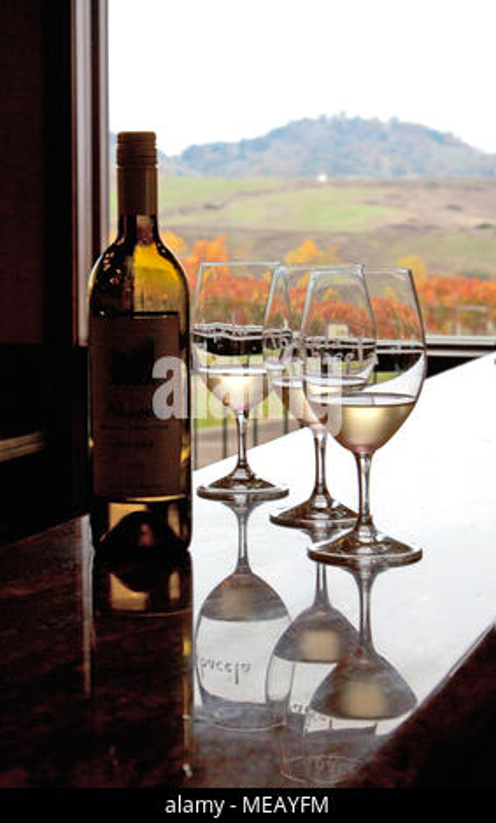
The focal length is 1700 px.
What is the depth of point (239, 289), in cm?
137.3
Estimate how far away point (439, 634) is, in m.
1.038
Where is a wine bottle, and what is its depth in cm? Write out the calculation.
Position in the image: (139, 366)
Edges: (135, 132), (142, 548)
Size in pixels = √((142 - 135)² + (548 - 132)²) = 416 px
Actual size ≈ 29.0 cm
Distance = focal length × actual size / size in pixels = 1700 × 29.0 / 416 = 118.5 cm
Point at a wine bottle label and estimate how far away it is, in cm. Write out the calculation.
Position in the image: (137, 407)
Edges: (135, 317), (137, 498)
Size in pixels = √((137 - 135)² + (498 - 317)²) = 181 px
Actual size ≈ 12.5 cm
Distance = focal length × actual size / size in pixels = 1700 × 12.5 / 181 = 117.4 cm
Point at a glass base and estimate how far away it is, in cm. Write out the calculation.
Position in the image: (363, 548)
Edges: (309, 548), (421, 550)
Size in pixels = √((421 - 309)² + (550 - 548)²) = 112 px
Actual size ≈ 8.0 cm
Distance = focal length × actual size / size in pixels = 1700 × 8.0 / 112 = 121.4 cm
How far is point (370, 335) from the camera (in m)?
1.191
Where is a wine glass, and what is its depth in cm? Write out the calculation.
Position in the image: (370, 398)
Edges: (360, 555), (377, 272)
Size in pixels = √((377 - 360)² + (555 - 272)²) = 284 px
Actual size ≈ 20.1 cm
Distance = focal length × actual size / size in pixels = 1700 × 20.1 / 284 = 120.3 cm
